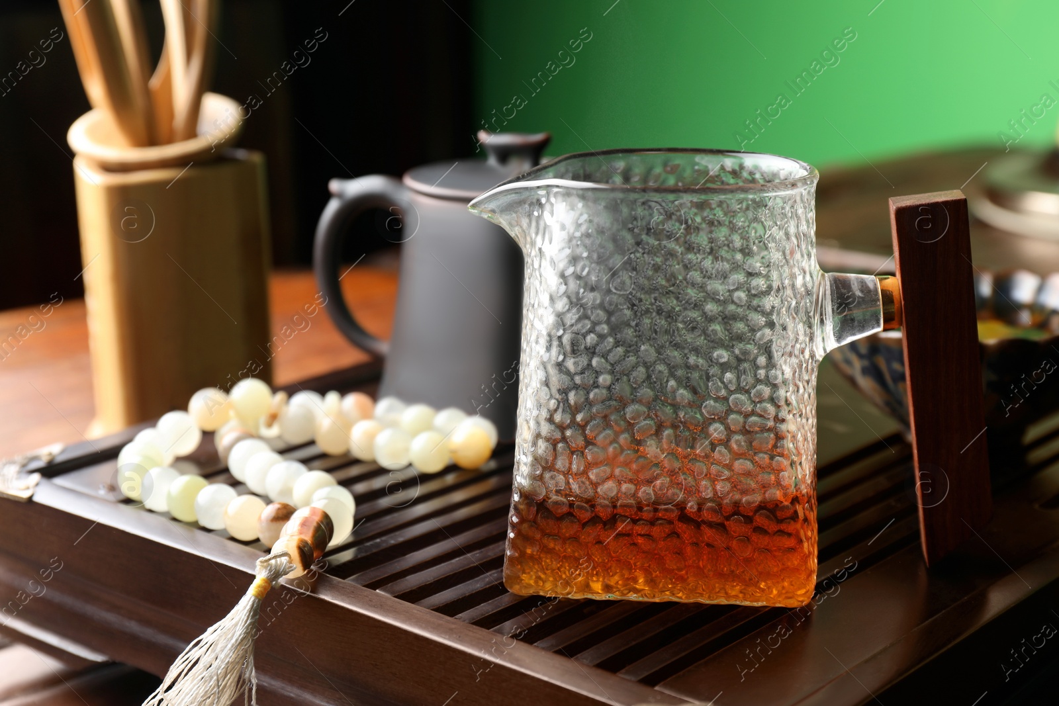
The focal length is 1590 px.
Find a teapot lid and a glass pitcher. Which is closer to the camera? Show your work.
Teapot lid: at (478, 169), depth: about 46.3 cm
Glass pitcher: at (670, 375), depth: about 35.2 cm
Depths: 35.2 < 46.3
Closer to the camera: glass pitcher
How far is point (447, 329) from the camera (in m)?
0.457
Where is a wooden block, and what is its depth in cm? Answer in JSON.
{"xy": [940, 368], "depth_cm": 38.0}
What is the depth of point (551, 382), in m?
0.360
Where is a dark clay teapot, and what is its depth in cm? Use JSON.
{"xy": [441, 280], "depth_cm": 45.6}
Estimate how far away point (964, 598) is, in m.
0.367
